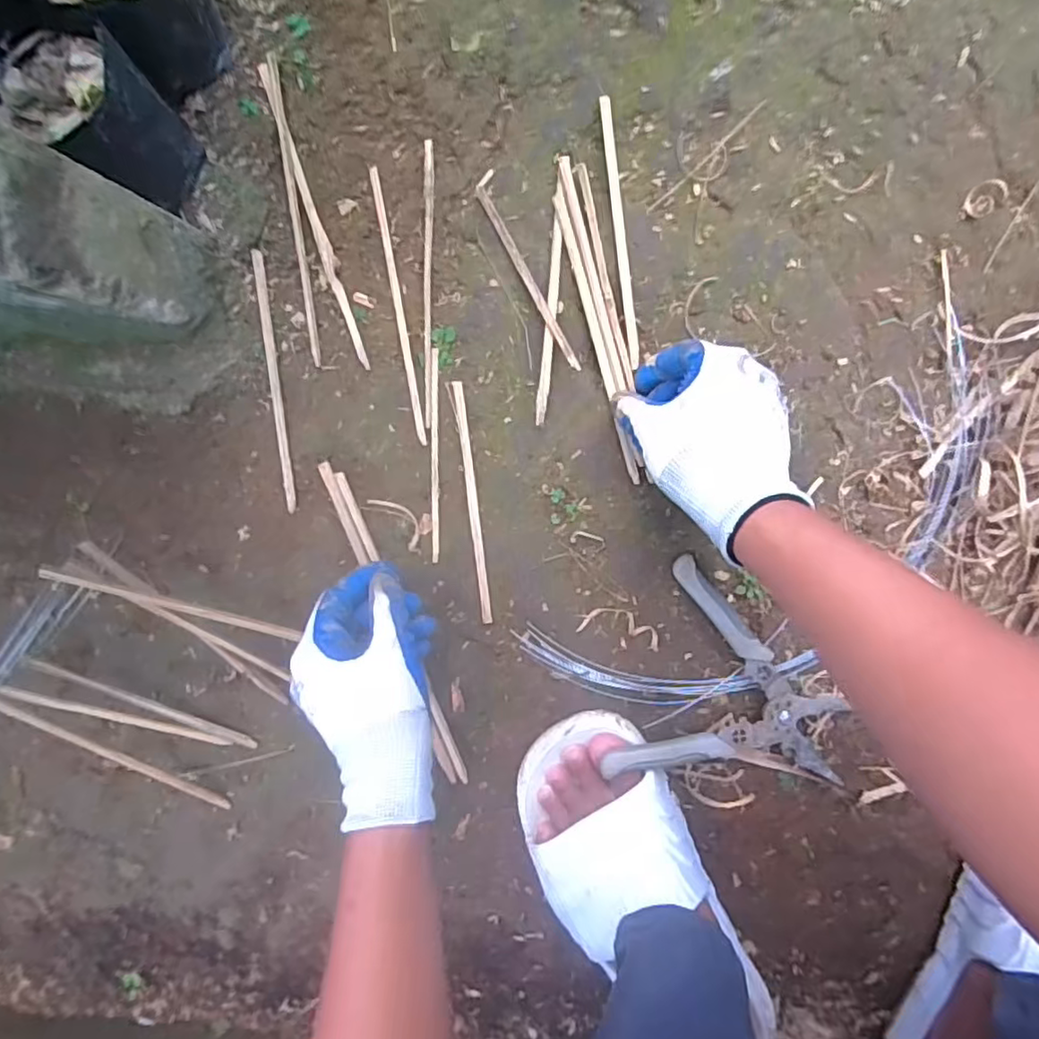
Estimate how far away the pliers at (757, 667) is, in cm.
46.6
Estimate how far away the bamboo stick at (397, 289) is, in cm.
48.1
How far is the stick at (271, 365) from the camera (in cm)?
49.3
